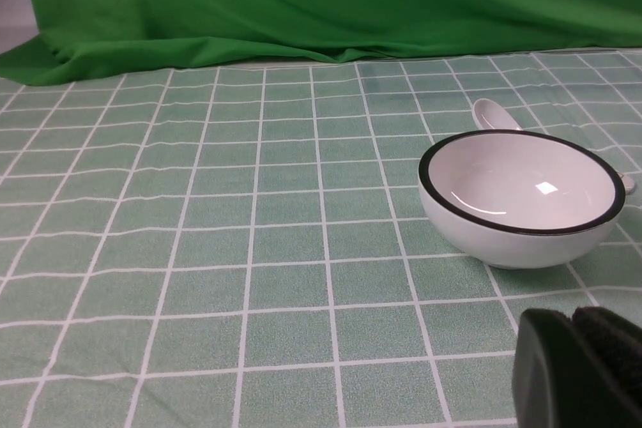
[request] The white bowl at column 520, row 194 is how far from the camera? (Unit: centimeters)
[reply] Roughly 36.3 cm from the viewpoint.
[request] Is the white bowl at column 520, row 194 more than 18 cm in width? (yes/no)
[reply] No
